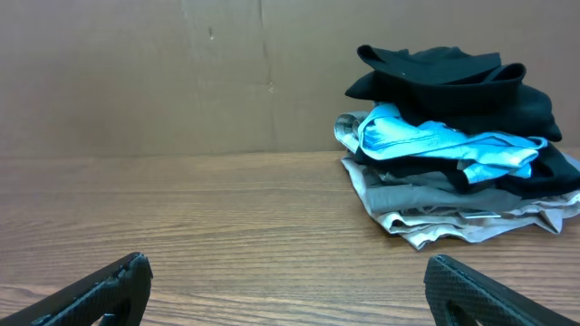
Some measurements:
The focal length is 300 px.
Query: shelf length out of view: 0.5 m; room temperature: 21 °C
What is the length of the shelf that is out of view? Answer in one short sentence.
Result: The shelf is 0.5 m long.
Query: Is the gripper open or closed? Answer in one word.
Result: Open
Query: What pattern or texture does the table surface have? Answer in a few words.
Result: Streaky wood grain
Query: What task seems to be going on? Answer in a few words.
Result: Folding or stacking clothes
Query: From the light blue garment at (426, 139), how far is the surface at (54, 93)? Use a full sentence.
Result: The straight-line distance between the light blue garment at (426, 139) and the surface at (54, 93) is 29.5 in.
